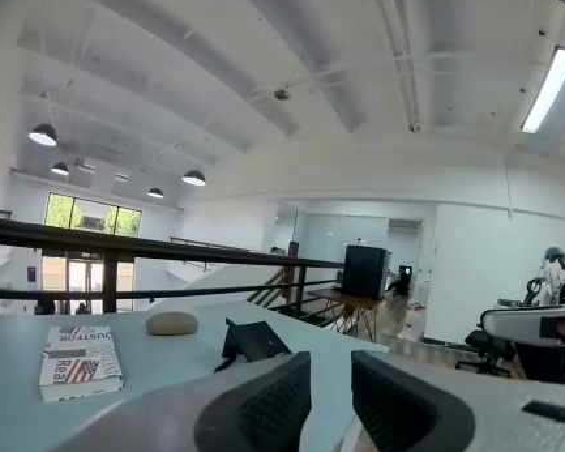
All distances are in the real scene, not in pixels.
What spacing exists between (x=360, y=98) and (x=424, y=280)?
11.632 feet

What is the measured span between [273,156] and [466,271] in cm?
456.0

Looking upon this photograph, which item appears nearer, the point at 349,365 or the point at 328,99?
the point at 349,365

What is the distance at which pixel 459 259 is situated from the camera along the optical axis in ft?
7.054

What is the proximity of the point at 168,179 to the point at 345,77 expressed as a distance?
237.63 inches

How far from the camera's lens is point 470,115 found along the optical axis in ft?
6.621

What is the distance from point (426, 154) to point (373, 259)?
7.899 ft

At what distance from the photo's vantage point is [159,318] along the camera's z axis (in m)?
0.560

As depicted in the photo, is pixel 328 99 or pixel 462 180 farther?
pixel 328 99

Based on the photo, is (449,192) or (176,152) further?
(176,152)

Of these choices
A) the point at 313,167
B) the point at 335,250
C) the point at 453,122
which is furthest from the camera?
the point at 335,250

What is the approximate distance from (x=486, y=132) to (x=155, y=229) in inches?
341.35

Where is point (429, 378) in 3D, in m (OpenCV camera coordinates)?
(0.053, 0.057, 0.046)

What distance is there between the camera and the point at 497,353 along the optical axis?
926 millimetres

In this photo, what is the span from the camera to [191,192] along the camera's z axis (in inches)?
263.25

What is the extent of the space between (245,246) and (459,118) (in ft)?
16.200

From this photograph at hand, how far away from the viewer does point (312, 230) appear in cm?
560.6

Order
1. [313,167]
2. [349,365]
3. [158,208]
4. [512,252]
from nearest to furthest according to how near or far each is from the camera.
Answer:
[349,365] → [512,252] → [313,167] → [158,208]

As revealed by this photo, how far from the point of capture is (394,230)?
4727mm

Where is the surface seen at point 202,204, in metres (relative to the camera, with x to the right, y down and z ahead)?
(-2.424, -0.677, 6.126)

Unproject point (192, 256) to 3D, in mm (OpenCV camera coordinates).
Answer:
(-456, 143, 987)

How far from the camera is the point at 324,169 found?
3.832 meters

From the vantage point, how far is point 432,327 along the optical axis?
2.139 meters
